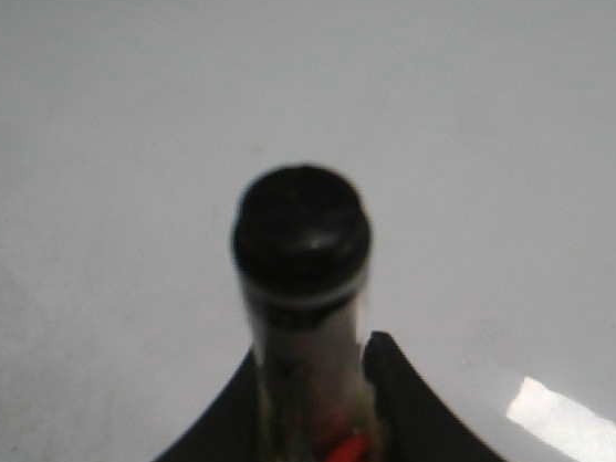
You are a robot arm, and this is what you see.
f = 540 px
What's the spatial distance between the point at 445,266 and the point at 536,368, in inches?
2.1in
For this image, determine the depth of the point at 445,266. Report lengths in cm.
23.3cm
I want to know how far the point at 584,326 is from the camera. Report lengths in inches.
8.1in
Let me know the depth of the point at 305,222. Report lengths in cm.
7.2cm
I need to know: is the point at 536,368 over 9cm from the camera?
yes
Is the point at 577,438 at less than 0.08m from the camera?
no
